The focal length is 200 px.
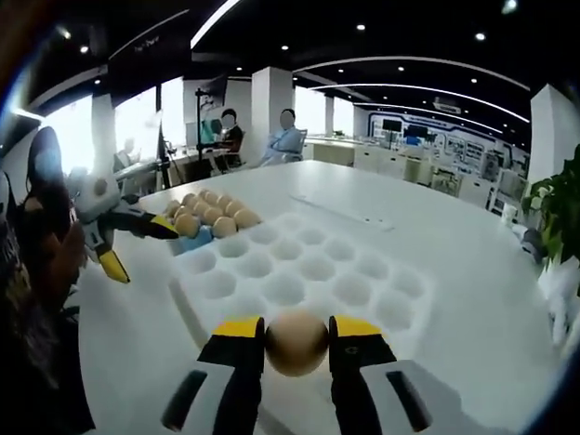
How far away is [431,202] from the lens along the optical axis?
1.879 feet

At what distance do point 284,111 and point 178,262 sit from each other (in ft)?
8.286

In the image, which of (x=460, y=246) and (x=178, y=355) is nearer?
(x=178, y=355)

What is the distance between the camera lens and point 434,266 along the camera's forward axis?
0.870 ft

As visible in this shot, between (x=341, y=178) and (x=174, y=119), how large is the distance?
4566 mm

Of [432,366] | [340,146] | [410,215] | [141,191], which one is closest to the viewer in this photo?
[432,366]

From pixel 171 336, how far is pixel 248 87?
5.741 metres

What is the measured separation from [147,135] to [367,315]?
3.821 ft

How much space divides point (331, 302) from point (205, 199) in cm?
36.1

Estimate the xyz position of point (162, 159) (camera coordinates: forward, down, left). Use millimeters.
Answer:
(797, -295, 637)

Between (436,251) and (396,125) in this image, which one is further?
(396,125)

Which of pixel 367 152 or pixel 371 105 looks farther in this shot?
pixel 371 105

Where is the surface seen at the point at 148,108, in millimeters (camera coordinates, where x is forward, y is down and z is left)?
(2993, -2463, 3161)

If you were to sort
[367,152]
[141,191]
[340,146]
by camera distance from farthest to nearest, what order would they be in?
[340,146], [367,152], [141,191]

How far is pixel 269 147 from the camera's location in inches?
90.86

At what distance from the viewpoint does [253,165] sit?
226.7 cm

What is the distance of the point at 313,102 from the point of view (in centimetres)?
585.4

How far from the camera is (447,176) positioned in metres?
3.880

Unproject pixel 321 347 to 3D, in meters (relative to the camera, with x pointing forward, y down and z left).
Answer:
(0.091, 0.072, -0.017)

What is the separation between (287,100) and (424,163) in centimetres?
349.7

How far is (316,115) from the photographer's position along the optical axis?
605.5 centimetres

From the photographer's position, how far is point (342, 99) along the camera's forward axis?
20.684 feet

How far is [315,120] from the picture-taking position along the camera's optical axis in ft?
19.955
